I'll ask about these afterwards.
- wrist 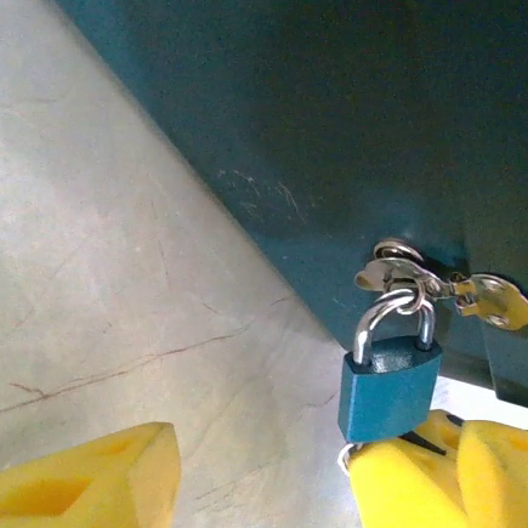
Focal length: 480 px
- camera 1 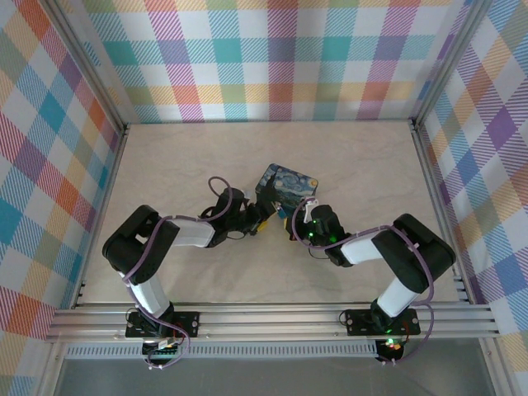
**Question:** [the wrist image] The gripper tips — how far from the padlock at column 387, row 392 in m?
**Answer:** roughly 0.024 metres

